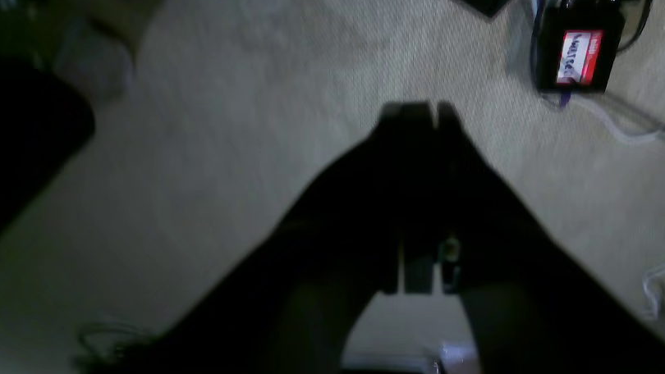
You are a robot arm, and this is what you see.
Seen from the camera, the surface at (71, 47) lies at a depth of 76 centimeters.
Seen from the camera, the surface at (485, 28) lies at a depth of 61 centimeters.
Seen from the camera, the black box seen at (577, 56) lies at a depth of 56 centimeters.
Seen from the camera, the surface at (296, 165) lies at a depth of 88 centimeters.
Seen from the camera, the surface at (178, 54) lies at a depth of 74 centimeters.
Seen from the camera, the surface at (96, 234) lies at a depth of 114 centimeters.
